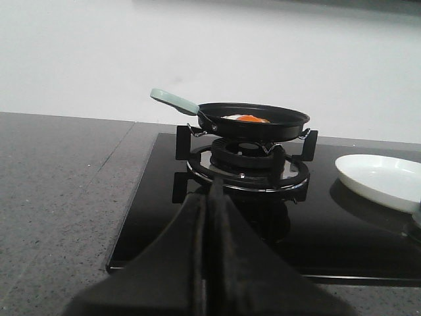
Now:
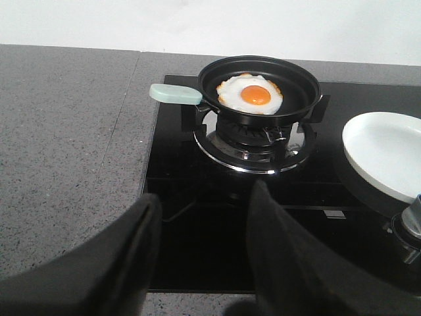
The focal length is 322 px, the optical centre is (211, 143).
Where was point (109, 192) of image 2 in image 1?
[96, 200]
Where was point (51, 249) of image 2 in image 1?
[23, 239]
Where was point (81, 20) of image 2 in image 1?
[83, 91]
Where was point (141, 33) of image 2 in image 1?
[138, 105]
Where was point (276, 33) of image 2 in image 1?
hidden
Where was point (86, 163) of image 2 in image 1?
[73, 181]
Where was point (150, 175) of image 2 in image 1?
[142, 190]
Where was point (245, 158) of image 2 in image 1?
[242, 177]
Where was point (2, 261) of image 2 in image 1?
out of view
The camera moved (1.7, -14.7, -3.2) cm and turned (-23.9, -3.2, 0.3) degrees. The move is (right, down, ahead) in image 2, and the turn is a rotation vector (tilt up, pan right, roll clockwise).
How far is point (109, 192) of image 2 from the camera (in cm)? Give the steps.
Same point in image 1: (96, 200)
Lens distortion: small
Without the rotation = (96, 200) rotated by (23.9, 3.2, -0.3) degrees = (115, 64)
Parallax in y = 64 - 192 = -128 px
Pixels from centre = 64 - 143 = -79 px
Depth = (focal length * move down - pixels from centre * move ahead) / parallax = (322 * (-14.7) - (-79) * (-3.2)) / (-128) = (-4733.4 - 252.8) / (-128) = -4986.2 / (-128) = 39.0 cm
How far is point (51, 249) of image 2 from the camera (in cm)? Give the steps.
Same point in image 1: (23, 239)
Lens distortion: small
Without the rotation = (23, 239) rotated by (23.9, 3.2, -0.3) degrees = (52, 102)
Parallax in y = 102 - 249 = -147 px
Pixels from centre = 102 - 143 = -41 px
Depth = (focal length * move down - pixels from centre * move ahead) / parallax = (322 * (-14.7) - (-41) * (-3.2)) / (-147) = (-4733.4 - 131.2) / (-147) = -4864.6 / (-147) = 33.1 cm
